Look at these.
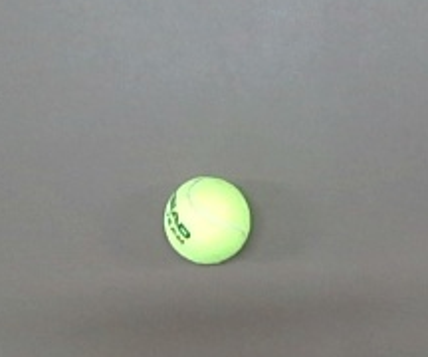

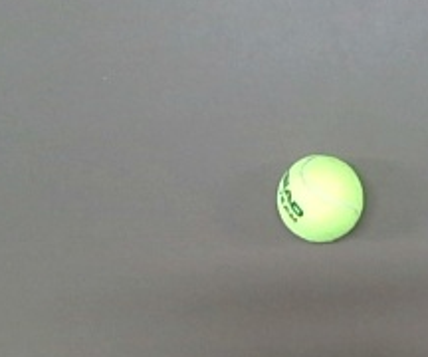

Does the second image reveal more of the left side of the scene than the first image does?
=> yes
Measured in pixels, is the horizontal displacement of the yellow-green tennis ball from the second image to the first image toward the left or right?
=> left
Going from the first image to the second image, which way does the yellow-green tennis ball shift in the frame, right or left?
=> right
